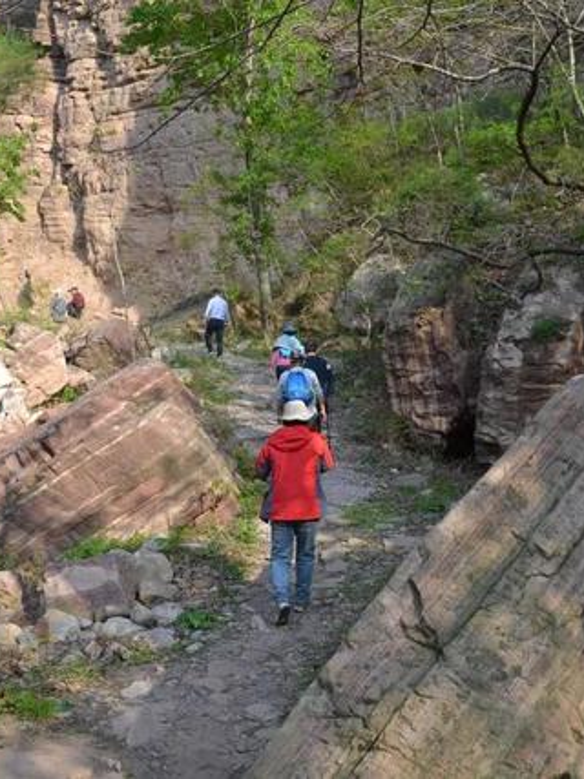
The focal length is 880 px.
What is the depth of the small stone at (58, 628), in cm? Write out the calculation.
Edges: (41, 626), (81, 626)
True span ≈ 25.0 cm
Apparent span = 81 - 41 = 40 px
Depth = focal length × true span / apparent span = 880 × 25.0 / 40 = 550.0 cm
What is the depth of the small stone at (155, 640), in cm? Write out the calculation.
Edges: (134, 643), (176, 635)
True span ≈ 26.5 cm
Apparent span = √((176 - 134)² + (643 - 635)²) = 43 px
Depth = focal length × true span / apparent span = 880 × 26.5 / 43 = 542.3 cm
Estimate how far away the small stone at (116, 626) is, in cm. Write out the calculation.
Edges: (96, 631), (143, 628)
True span ≈ 29.8 cm
Apparent span = √((143 - 96)² + (631 - 628)²) = 47 px
Depth = focal length × true span / apparent span = 880 × 29.8 / 47 = 558.0 cm
